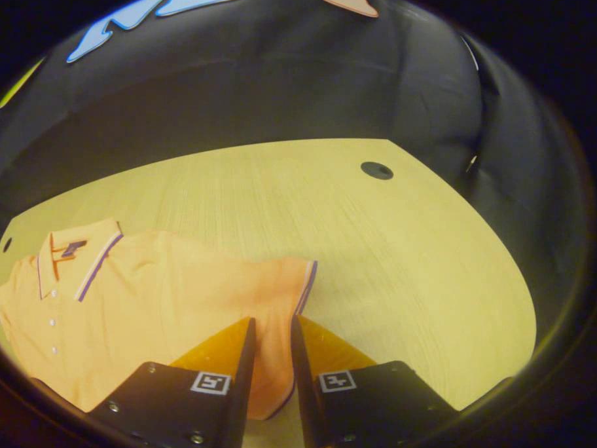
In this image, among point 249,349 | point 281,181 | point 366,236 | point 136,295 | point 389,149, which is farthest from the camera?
point 389,149

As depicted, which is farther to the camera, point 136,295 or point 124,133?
point 124,133

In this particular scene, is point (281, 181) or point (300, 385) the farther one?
point (281, 181)

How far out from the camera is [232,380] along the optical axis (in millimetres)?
58

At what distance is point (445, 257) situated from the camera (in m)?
0.191

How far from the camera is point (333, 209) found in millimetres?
230

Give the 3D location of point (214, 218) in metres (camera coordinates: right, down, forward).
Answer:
(-0.088, -0.007, 0.207)

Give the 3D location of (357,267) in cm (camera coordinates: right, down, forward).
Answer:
(5.3, 4.3, 17.7)

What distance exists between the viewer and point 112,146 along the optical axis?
9.31 inches

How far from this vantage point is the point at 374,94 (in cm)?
33.3

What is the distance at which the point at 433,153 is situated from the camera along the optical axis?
425mm

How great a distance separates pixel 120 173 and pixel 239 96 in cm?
26.9

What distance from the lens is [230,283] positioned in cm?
15.6

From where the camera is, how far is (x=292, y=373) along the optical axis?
0.344 ft

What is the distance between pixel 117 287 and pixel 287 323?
15.9 centimetres

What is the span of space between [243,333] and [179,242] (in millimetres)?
123

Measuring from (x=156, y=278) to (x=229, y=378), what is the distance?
0.431ft

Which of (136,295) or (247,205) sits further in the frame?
(247,205)

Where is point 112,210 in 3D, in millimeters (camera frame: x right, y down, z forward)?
(-256, -25, 204)

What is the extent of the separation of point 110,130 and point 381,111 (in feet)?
1.753

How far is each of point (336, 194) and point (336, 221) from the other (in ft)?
0.168

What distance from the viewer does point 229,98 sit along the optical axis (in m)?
0.272

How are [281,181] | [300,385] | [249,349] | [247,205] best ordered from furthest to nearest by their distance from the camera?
[281,181] > [247,205] > [249,349] > [300,385]
